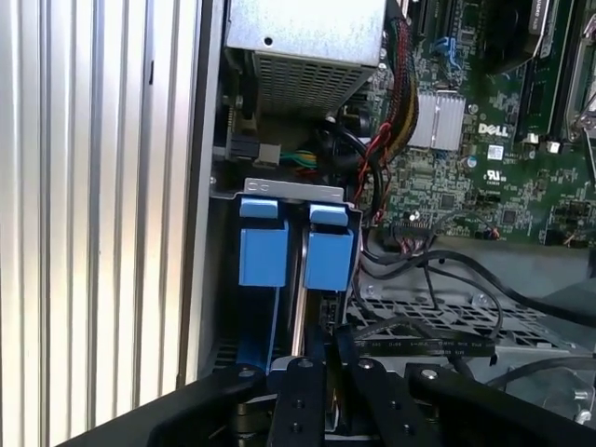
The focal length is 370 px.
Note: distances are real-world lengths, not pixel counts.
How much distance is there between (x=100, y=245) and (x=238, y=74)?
21.7cm

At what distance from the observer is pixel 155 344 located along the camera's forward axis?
12.97 inches

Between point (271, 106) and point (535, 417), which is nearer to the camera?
point (535, 417)

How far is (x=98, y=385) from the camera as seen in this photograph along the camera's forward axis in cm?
32.7

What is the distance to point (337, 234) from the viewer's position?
168 millimetres

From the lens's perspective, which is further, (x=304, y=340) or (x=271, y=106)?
(x=271, y=106)

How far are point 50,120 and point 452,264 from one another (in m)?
0.36

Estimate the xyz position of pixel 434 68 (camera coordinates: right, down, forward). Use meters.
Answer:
(0.109, -0.127, 0.290)

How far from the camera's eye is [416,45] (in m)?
0.29

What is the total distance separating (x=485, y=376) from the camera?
246 millimetres

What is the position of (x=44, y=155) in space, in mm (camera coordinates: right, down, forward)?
(-206, -60, 297)

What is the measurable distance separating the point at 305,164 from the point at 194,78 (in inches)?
5.59

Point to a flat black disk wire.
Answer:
(428, 347)

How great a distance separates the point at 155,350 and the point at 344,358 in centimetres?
27.0

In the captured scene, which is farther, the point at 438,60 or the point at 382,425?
the point at 438,60

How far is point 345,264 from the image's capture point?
0.557 ft

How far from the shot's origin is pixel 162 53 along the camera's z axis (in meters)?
0.30

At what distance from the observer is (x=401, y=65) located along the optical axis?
0.730 feet
